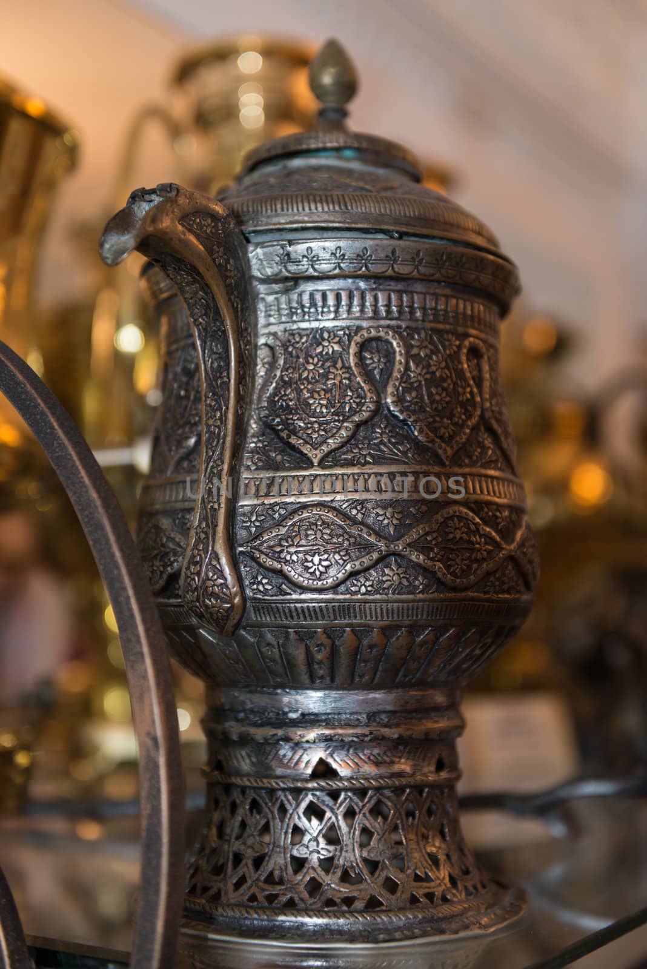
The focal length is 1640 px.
Please determine how far apart the pointed finial knob at 332,80 and the openwork pedestal foot at 337,821 are. In centimetres, please. 27.5
I need to know if the openwork pedestal foot at 337,821 is closer than 30 cm to the camera. Return a boolean. false
If I drew a straight line from pixel 375,611 to the teapot lid at 343,177, how long would it be (centimetres)? 15.5
